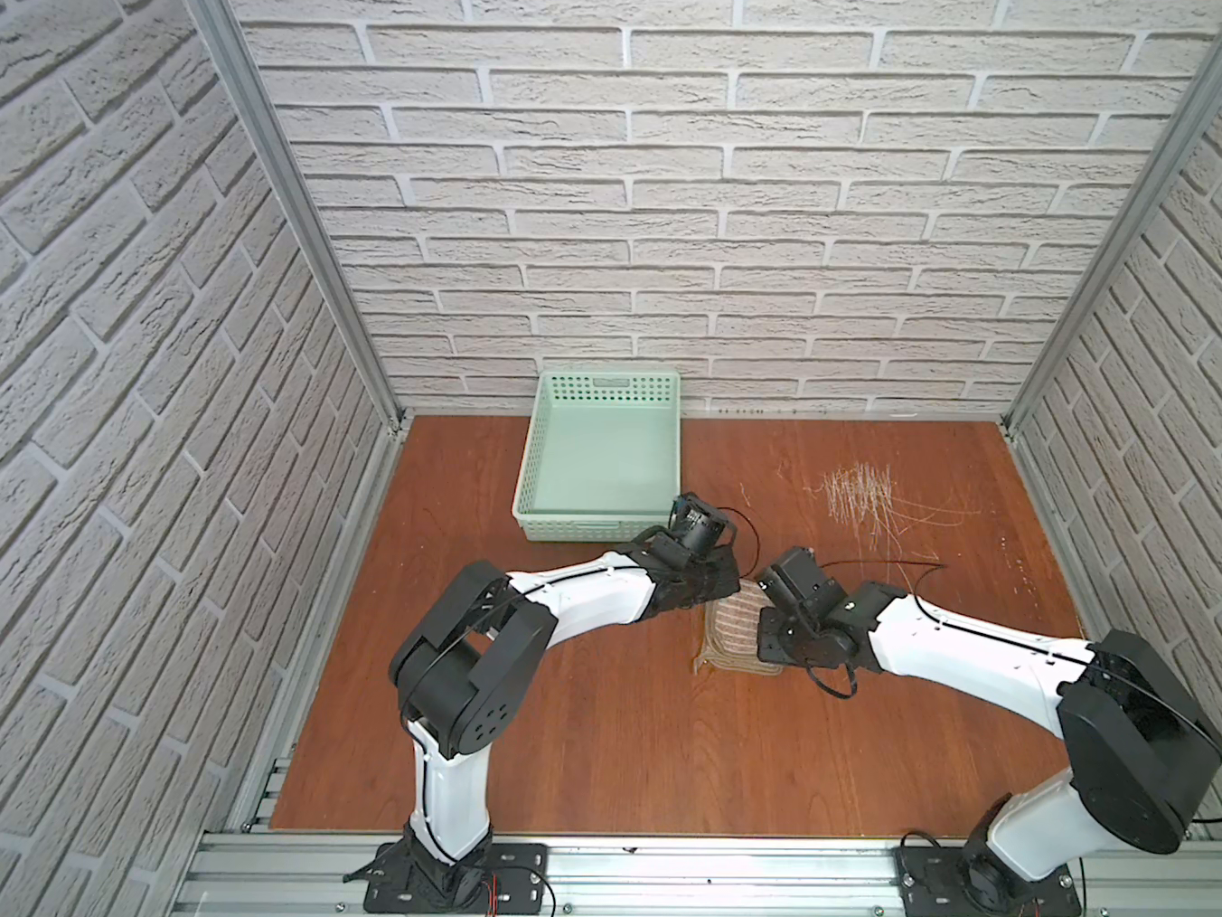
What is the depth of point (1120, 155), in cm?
89.6
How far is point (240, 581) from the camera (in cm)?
83.9
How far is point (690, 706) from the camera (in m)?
0.889
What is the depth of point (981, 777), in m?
0.835
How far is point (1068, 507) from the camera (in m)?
1.121
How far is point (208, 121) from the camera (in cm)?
77.2
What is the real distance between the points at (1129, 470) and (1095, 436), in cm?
9.3
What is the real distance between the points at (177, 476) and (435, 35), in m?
0.593
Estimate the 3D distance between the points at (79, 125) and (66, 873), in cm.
68.3
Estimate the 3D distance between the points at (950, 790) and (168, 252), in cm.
110.1
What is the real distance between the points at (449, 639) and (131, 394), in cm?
44.7
